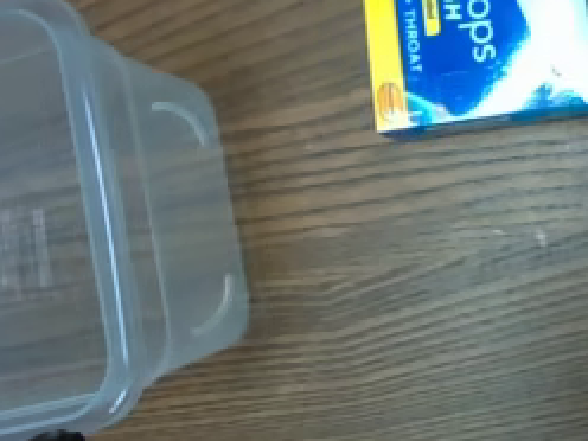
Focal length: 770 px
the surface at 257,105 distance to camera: 32 cm
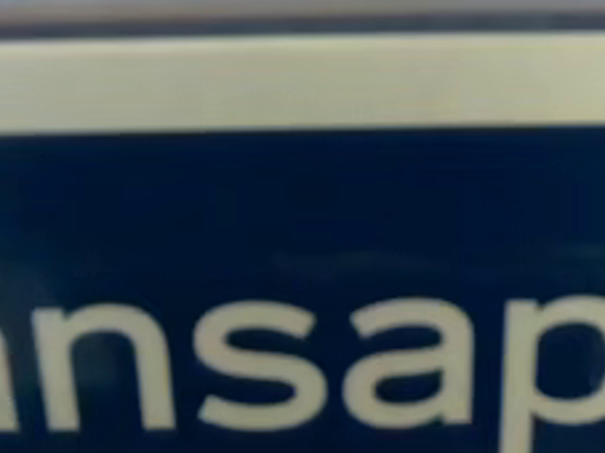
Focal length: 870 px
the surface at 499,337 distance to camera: 4 cm
